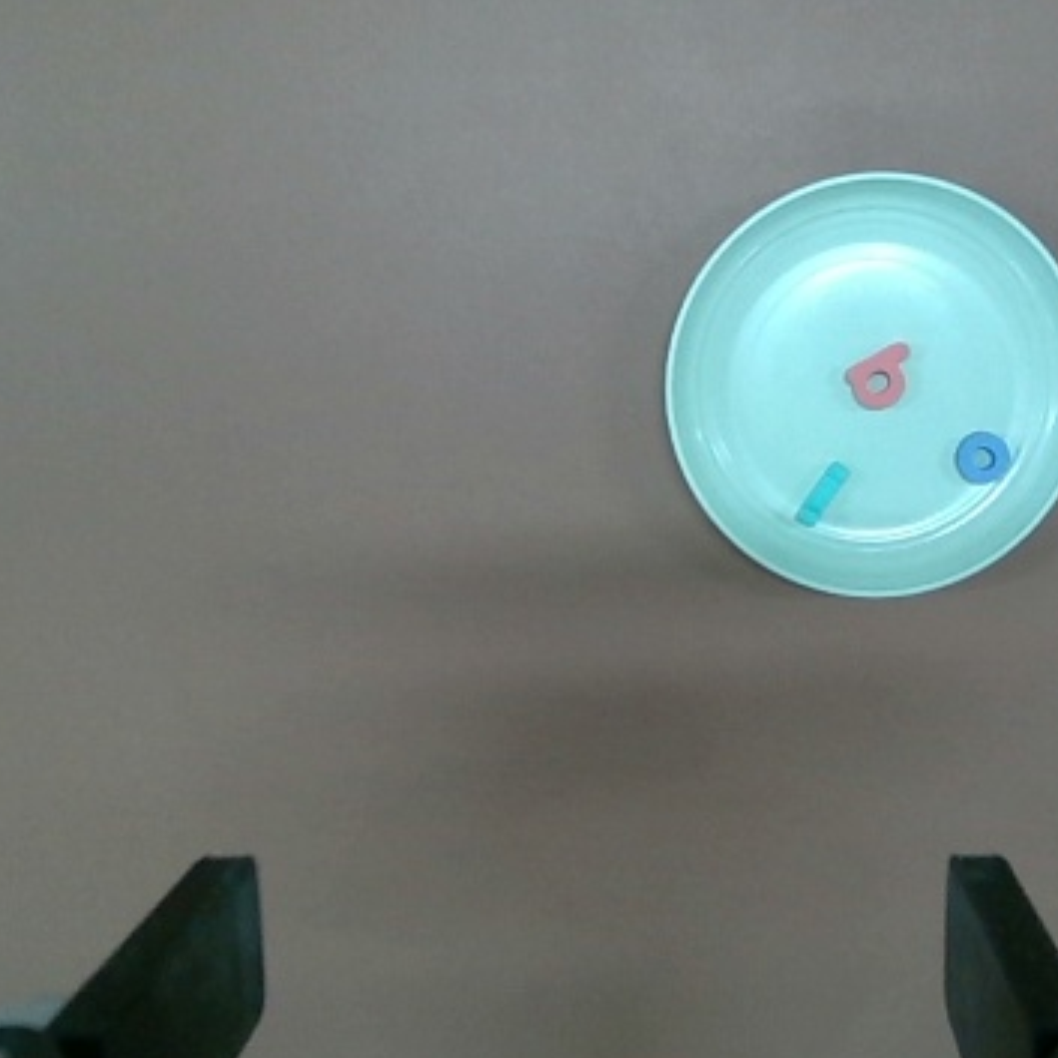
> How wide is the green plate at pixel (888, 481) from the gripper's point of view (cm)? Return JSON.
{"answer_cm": 19.6}
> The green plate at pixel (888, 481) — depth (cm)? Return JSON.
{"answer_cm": 56.3}
